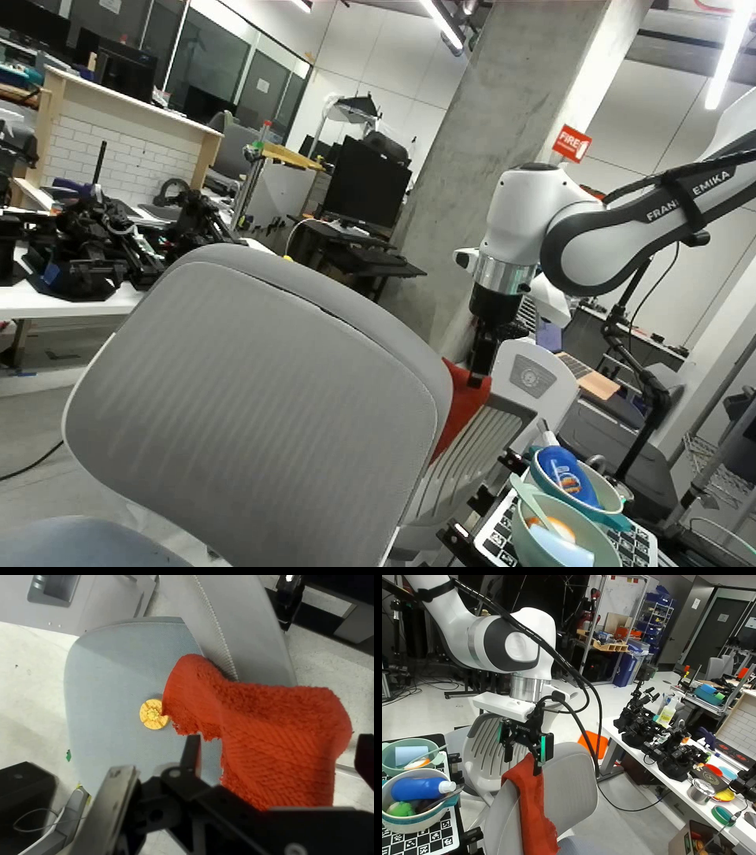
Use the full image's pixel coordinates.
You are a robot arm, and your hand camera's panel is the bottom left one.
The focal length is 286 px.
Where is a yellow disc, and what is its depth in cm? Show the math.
Location: (151, 711)
Endpoints: (146, 701), (159, 729)
Size in the image = sqrt((159 - 146)**2 + (729 - 701)**2) = 31 px
True size ~ 7.2 cm
Depth = focal length * true size / size in the image = 286 * 7.2 / 31 = 66.4 cm
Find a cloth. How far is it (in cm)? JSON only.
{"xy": [280, 742], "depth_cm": 16.7}
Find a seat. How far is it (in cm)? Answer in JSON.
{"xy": [105, 680], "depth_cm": 69.8}
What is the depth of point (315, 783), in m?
0.166
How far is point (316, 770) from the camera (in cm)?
16.5
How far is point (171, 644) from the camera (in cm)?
64.9
